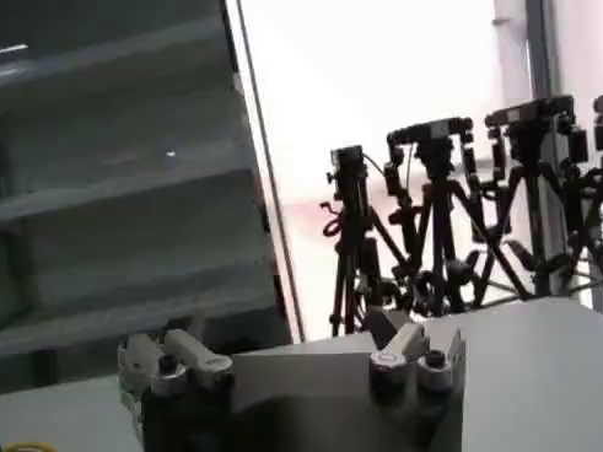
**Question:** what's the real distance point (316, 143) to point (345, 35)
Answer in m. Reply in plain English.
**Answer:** Looks like 0.41 m.

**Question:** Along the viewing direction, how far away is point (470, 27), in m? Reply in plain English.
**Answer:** 1.56 m.

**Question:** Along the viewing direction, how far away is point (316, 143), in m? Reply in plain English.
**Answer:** Its depth is about 1.55 m.

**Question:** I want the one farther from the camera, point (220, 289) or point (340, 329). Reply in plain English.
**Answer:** Point (340, 329) is farther.

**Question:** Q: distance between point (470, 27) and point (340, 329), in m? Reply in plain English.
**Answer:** About 1.22 m.

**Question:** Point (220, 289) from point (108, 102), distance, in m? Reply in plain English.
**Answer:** It comes to 0.78 m.

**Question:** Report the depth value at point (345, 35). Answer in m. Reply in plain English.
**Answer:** I'd estimate 1.53 m.

